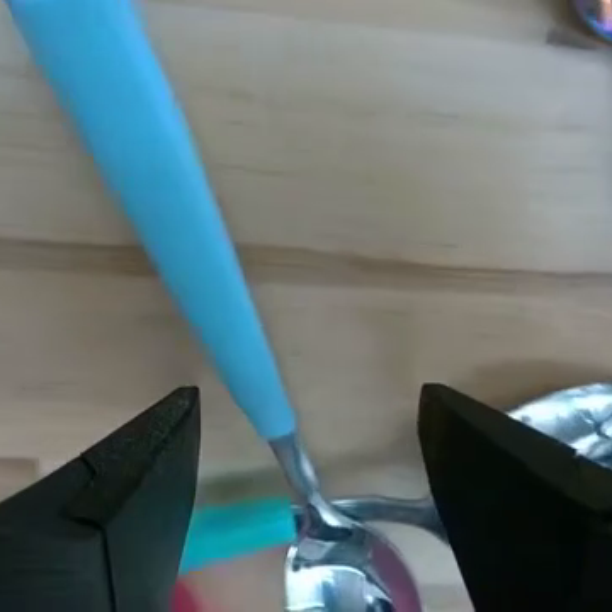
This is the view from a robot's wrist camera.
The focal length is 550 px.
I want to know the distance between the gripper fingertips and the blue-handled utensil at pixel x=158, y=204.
The distance from the fingertips to the blue-handled utensil at pixel x=158, y=204 is 0.051 m.

